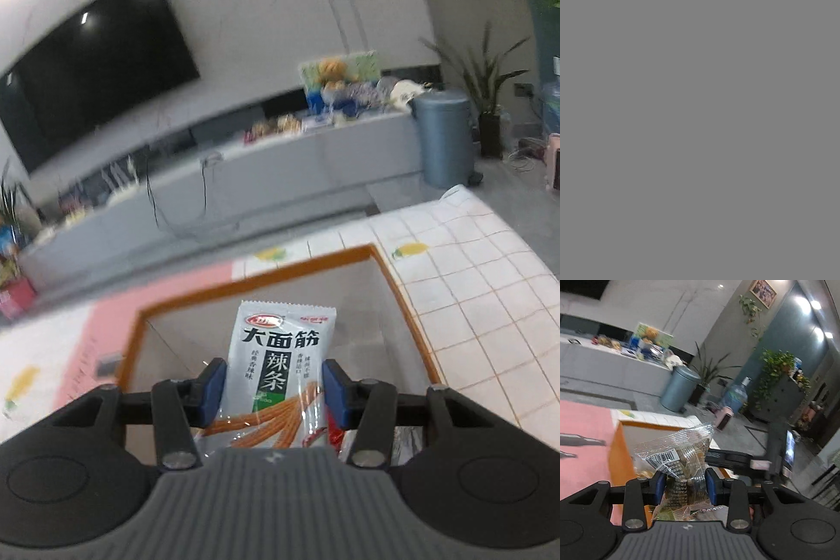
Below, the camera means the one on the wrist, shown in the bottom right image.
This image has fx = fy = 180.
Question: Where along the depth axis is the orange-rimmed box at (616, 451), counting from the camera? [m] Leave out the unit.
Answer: 0.31

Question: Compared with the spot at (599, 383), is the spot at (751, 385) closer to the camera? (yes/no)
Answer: no

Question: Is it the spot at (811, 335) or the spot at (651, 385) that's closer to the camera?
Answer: spot at (651, 385)

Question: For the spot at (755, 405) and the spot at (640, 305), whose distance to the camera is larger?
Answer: spot at (755, 405)

